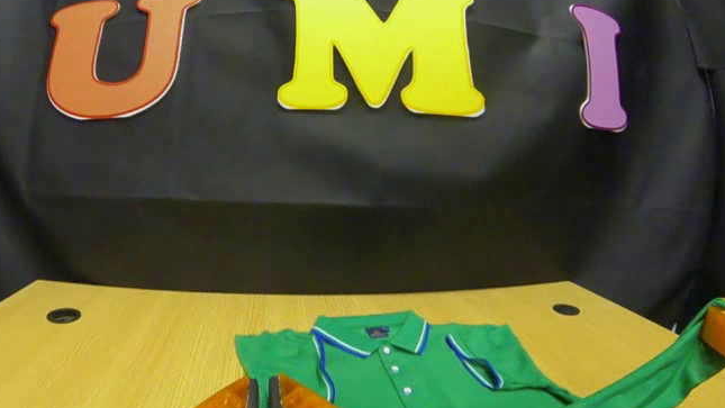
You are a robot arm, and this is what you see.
I wonder if the green polo shirt at column 417, row 378 is further away from the camera than point column 227, row 16. Return a boolean. False
Estimate how far from the lens point column 74, row 128 is. Report lengths in cm. ~44.7 centimeters
Tell me the distance between the green polo shirt at column 417, row 378 and point column 39, row 139. Report lengths in cm. ~71.1 centimeters
